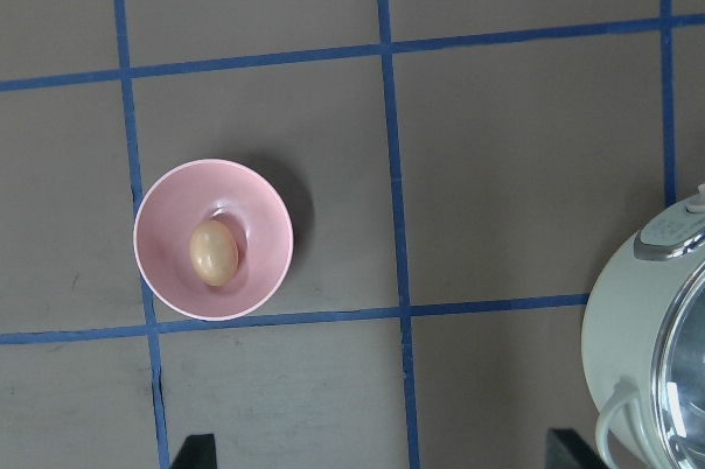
1. Operator check: the pot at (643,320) left or right of TCP?
Right.
2. Must the jaws be moved left so they line up with the pink bowl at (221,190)? Answer yes or no.
Yes.
3. To reach the egg, how far do I go left or right, up or down, forward or back? (in m)
Left by 0.119 m; up by 0.025 m; forward by 0.317 m.
4. How far forward is the pink bowl, measured from the fingertips along where the gripper points? (in m)
~0.336 m.
